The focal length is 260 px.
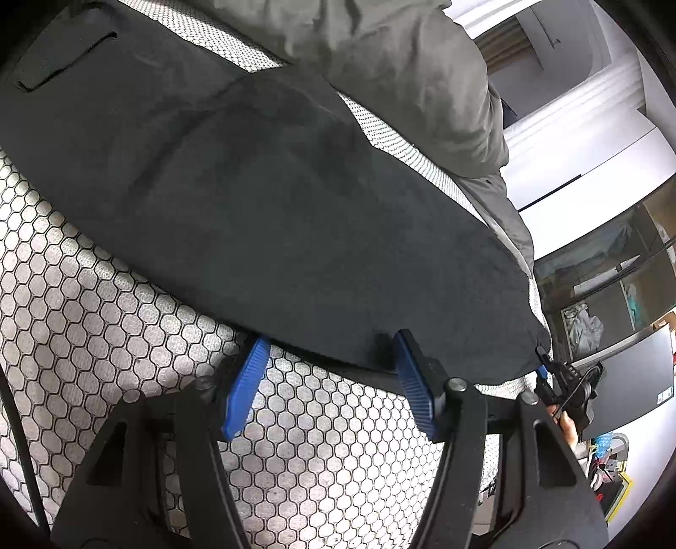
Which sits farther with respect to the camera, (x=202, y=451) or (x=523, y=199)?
(x=523, y=199)

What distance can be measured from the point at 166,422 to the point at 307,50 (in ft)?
1.452

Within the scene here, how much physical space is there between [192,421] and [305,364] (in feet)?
0.265

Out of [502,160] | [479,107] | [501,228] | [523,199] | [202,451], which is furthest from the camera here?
[523,199]

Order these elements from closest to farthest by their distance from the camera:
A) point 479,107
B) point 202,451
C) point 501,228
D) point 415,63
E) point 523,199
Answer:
point 202,451, point 415,63, point 479,107, point 501,228, point 523,199

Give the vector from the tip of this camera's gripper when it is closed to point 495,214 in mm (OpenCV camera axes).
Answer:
(459, -181, 475)

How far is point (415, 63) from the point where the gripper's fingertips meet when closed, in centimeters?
42.9

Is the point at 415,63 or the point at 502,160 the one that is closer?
the point at 415,63

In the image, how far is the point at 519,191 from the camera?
1904 mm

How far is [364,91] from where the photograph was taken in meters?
0.348

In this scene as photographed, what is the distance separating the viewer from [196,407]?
5.8 cm

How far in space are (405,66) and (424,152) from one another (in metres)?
0.181

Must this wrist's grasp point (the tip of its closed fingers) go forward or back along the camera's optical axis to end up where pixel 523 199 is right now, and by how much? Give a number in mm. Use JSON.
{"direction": "forward", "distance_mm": 1759}

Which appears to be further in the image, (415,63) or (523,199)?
(523,199)

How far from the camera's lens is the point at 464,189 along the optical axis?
0.558m

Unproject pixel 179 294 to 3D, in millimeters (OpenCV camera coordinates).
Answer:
(-67, 12, 100)

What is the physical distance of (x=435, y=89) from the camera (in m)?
0.338

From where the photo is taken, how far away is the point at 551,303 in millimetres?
1558

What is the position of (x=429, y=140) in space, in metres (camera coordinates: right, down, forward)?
(0.188, -0.240, 0.422)

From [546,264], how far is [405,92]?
2159 mm

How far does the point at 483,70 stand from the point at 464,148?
19.8 cm

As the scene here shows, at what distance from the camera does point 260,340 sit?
11.3cm

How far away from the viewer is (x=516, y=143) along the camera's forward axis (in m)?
1.746

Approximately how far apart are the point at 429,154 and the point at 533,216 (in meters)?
2.046

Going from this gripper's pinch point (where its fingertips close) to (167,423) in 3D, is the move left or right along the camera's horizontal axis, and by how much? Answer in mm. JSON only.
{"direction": "left", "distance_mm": 48}

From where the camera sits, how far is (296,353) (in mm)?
127

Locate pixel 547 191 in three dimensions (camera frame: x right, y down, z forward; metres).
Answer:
(2.019, -0.709, 1.697)
